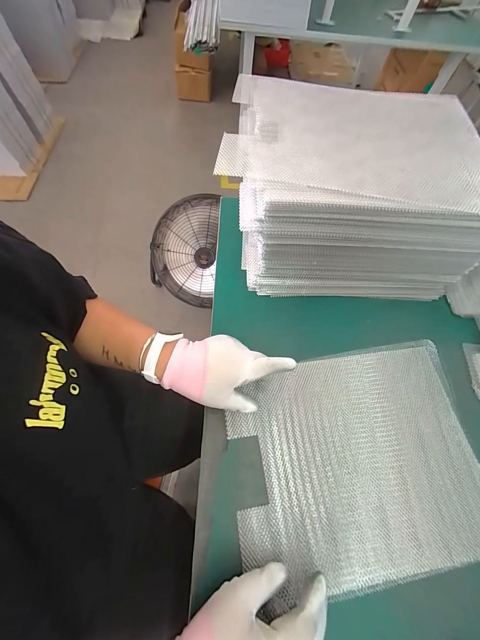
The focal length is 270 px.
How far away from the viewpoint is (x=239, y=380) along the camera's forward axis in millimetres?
345

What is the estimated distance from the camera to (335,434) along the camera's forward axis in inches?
15.56

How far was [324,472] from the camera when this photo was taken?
380 mm

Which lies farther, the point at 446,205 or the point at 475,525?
the point at 475,525

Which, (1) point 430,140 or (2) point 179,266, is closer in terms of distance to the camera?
(1) point 430,140

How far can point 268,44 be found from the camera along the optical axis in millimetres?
1897

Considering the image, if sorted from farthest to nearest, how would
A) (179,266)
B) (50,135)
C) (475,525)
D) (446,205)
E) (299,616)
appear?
1. (50,135)
2. (179,266)
3. (475,525)
4. (446,205)
5. (299,616)

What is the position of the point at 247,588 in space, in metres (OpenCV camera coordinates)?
(0.007, 0.256, 0.296)

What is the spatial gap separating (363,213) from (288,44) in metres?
2.56

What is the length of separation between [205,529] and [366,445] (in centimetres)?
23.0

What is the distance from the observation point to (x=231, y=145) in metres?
0.33

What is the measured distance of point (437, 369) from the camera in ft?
1.35

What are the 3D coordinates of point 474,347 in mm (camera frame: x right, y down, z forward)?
(376, 39, 446)

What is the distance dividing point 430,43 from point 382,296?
133.1cm

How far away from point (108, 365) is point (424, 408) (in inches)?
17.25

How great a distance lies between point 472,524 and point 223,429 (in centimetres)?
32.1

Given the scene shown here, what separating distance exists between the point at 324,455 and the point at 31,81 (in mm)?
2288

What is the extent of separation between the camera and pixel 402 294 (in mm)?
482

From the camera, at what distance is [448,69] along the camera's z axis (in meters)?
1.12

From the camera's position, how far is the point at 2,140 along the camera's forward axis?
1308 mm

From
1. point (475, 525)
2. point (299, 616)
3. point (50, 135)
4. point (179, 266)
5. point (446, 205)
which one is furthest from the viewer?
point (50, 135)

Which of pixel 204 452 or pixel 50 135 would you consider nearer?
pixel 204 452

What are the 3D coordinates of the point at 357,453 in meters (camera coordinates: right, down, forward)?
(0.158, 0.174, 0.389)
